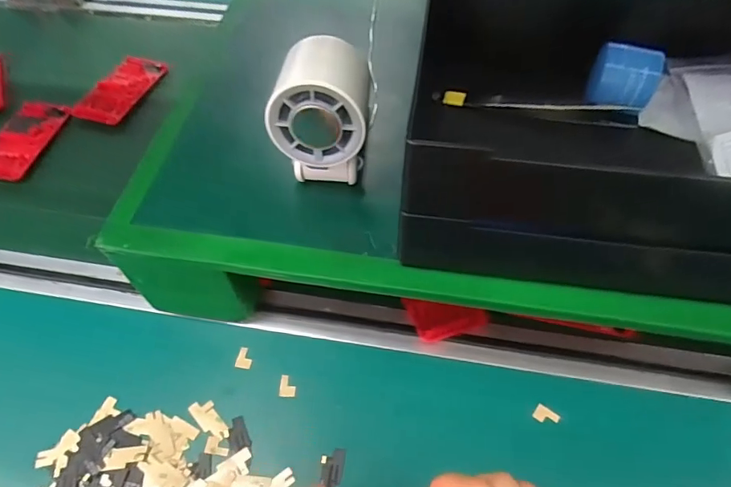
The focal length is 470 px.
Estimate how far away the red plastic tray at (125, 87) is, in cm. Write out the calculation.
Edge pixels: (72, 115), (167, 65)
Actual size: about 13.3 cm
Size in pixels = sqrt((167 - 72)^2 + (115 - 65)^2) = 107 px
Distance from the camera = focal length * actual size / size in pixels = 470 * 13.3 / 107 = 58.4 cm
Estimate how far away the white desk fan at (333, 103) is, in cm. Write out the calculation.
Edge pixels: (318, 34), (317, 181)
Actual size: about 9.9 cm
Size in pixels = sqrt((318 - 317)^2 + (181 - 34)^2) = 147 px
Distance from the camera = focal length * actual size / size in pixels = 470 * 9.9 / 147 = 31.7 cm
